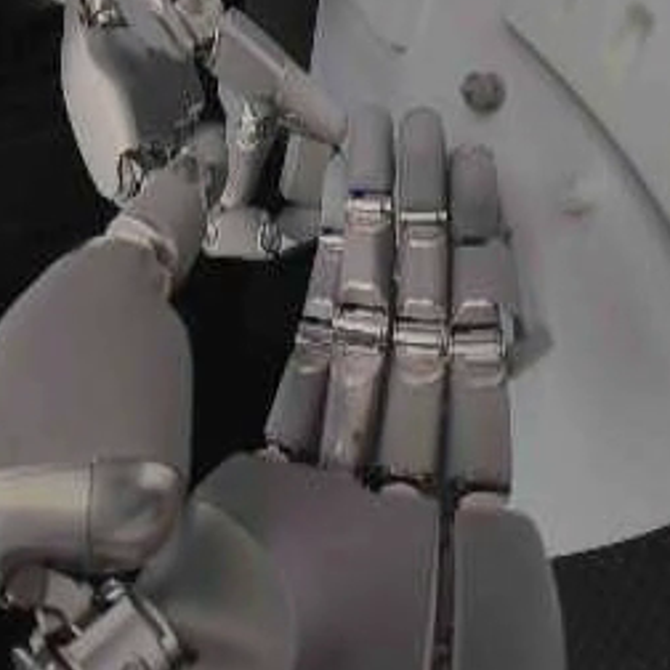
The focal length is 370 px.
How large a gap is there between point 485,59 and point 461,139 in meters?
0.036

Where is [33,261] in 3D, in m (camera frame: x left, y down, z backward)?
(0.683, -0.109, -0.621)

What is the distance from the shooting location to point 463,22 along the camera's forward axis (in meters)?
0.145

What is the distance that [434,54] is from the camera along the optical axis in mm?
170

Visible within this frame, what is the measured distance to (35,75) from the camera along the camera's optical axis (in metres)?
0.857

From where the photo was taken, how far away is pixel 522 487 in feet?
0.568

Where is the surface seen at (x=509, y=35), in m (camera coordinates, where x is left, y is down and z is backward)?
(-0.081, -0.095, -0.125)

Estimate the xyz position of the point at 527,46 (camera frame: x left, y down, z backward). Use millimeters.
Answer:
(-85, -87, -120)

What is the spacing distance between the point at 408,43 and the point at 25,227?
92.9 cm

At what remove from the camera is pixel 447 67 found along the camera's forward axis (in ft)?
0.539

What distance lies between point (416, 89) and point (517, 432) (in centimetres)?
16.1

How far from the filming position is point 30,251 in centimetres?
62.8

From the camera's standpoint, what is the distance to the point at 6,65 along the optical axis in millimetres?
764

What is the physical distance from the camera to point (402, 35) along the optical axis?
18.0 cm

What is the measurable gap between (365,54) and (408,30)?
64 mm

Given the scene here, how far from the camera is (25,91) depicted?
0.814 meters

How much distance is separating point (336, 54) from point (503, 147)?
0.194 metres
